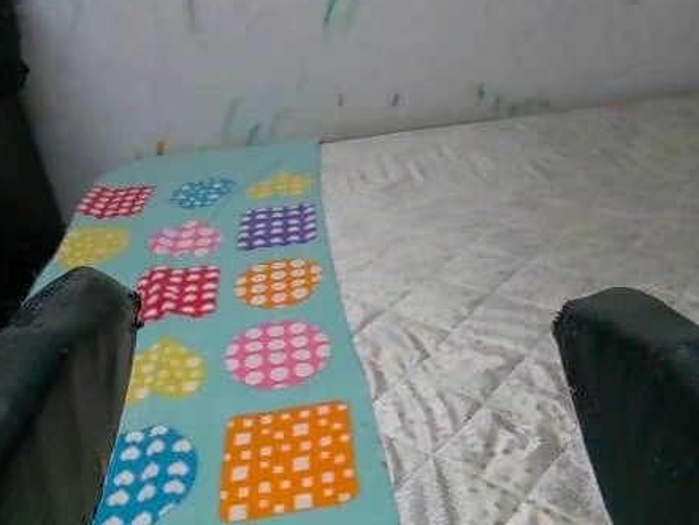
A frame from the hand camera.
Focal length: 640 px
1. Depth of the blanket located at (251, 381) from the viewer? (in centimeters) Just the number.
75.1
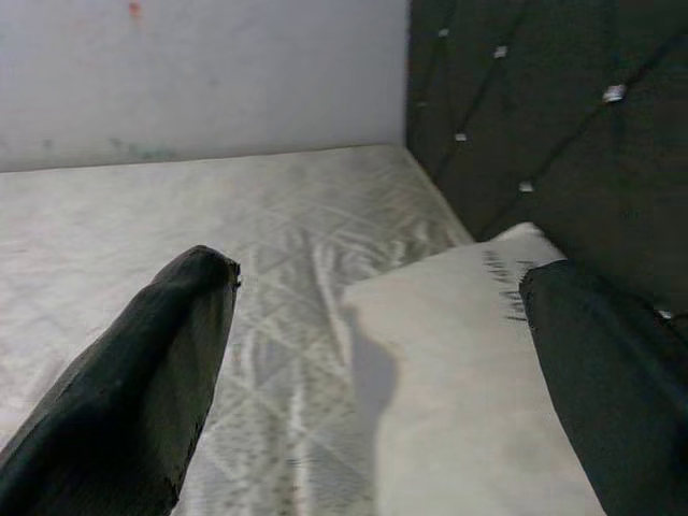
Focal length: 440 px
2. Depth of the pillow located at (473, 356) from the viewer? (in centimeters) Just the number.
42.6
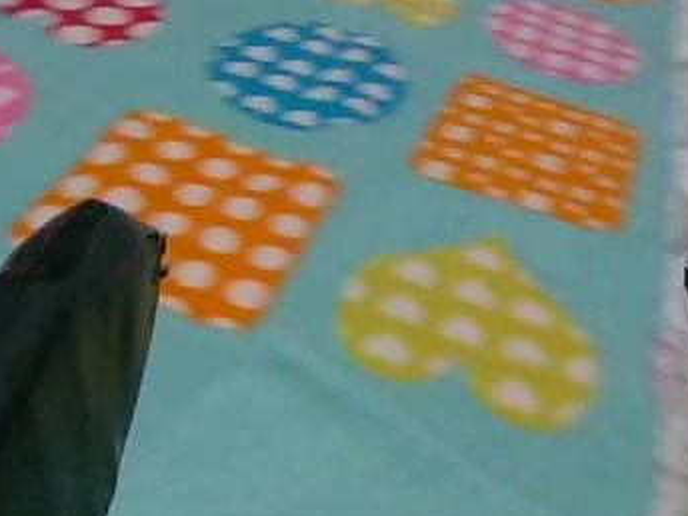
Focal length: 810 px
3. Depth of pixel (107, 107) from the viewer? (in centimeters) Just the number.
49.0
